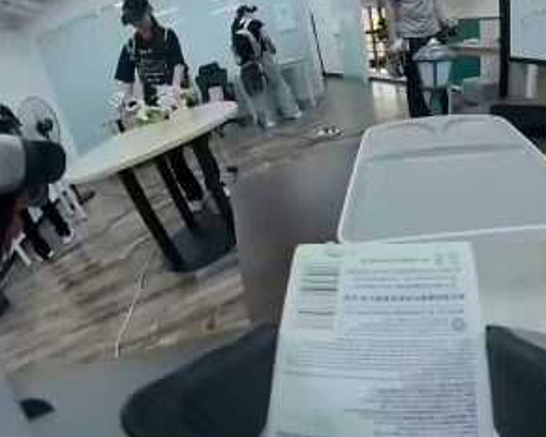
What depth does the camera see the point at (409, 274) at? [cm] 8.7
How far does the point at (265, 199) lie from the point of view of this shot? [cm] 46.6
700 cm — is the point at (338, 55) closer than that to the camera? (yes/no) Yes.
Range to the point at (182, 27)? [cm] 411.5
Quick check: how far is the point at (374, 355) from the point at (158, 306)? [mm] 1729
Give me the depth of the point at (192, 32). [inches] 164.2
